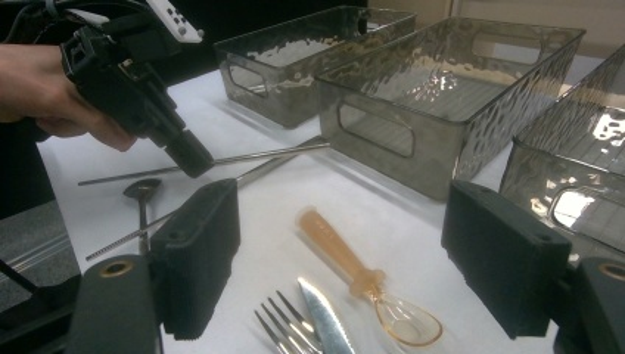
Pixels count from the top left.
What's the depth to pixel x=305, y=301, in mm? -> 205 millimeters
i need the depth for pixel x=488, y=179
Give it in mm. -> 283 millimeters
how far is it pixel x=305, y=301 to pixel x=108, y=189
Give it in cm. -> 24.7 centimeters
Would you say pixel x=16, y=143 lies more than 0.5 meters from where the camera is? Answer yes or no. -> Yes
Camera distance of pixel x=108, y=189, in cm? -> 32.6 centimeters
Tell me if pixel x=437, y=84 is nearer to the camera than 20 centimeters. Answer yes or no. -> No
